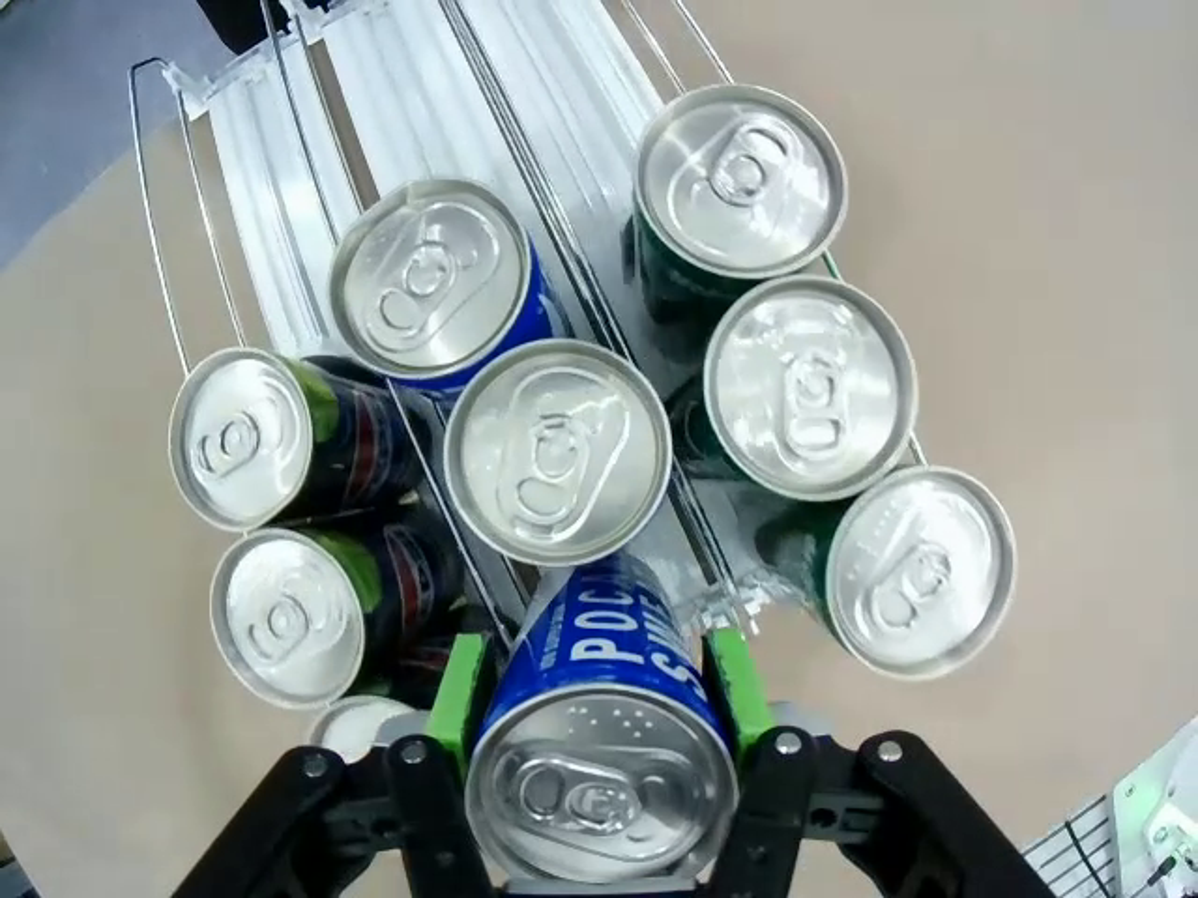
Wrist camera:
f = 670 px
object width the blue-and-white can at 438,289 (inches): 2
